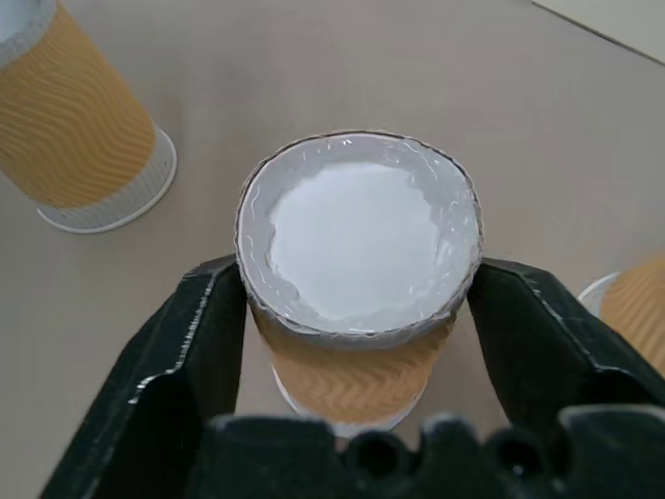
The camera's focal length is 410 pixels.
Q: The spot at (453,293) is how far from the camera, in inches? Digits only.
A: 3.2
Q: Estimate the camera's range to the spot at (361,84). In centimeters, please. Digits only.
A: 24.9
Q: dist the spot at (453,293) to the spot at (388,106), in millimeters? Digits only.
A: 183
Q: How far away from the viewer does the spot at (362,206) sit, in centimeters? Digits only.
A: 9.4
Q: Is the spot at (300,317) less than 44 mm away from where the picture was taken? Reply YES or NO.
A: NO
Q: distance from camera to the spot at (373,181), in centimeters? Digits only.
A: 9.7
